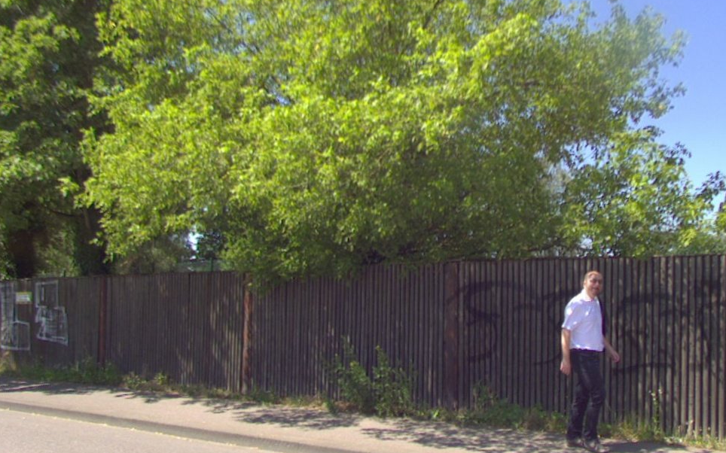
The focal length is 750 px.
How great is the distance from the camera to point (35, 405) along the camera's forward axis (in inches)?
467

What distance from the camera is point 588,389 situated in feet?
24.5

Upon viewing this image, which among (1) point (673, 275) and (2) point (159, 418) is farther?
(2) point (159, 418)

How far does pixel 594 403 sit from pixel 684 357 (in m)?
1.44

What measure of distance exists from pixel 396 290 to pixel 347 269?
755mm

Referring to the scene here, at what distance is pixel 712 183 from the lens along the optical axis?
9595 mm

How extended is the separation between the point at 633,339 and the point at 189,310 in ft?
25.9

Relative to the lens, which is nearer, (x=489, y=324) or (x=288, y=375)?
(x=489, y=324)

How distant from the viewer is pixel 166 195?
31.7 ft

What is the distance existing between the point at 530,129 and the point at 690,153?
197cm

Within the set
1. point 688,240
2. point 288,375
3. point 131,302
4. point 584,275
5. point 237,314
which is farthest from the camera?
point 131,302

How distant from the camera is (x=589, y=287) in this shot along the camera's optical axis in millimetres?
7638

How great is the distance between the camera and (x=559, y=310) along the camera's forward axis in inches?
301

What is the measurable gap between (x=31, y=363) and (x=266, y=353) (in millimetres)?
7002

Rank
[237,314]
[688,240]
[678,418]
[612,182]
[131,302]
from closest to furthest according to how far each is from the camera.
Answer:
1. [678,418]
2. [688,240]
3. [612,182]
4. [237,314]
5. [131,302]

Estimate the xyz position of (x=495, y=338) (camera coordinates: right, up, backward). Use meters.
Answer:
(1.72, -1.41, -9.62)

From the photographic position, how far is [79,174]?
1542 centimetres

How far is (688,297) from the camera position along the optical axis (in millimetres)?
8251

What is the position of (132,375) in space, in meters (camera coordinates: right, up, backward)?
(-4.35, -2.75, -14.13)

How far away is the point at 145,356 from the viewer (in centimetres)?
1401

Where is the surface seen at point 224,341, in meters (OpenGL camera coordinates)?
(-2.35, -1.92, -12.79)

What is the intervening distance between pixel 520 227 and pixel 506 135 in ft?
3.78

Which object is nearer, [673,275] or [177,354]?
[673,275]
